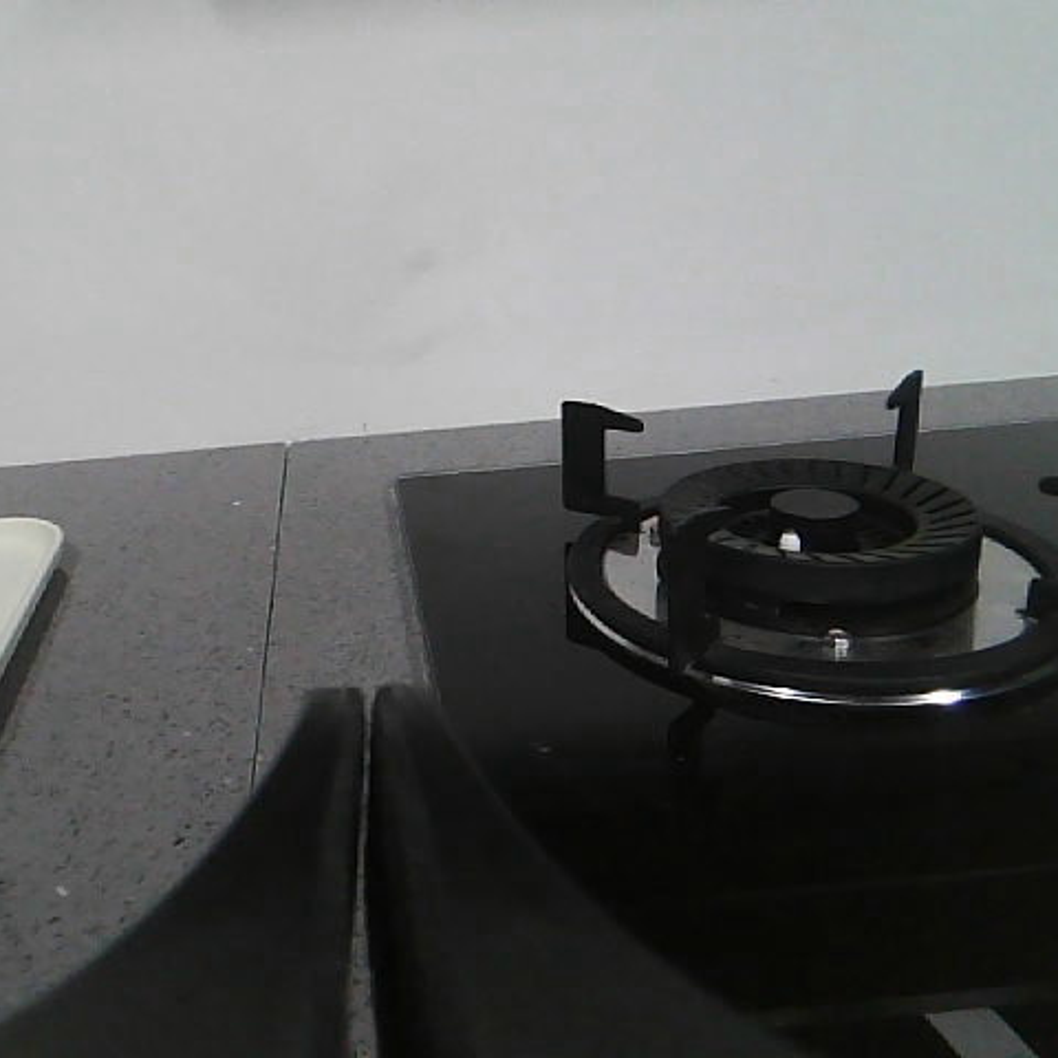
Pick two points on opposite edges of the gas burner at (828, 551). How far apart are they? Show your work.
Real size ≈ 18.8 cm
Opposite edges: (567, 575), (1032, 534)
Size in the image = √((1032 − 567)² + (575 − 534)²) = 467 px
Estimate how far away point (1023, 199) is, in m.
0.654
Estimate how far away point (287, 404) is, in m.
0.673
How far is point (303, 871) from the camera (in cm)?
8.0
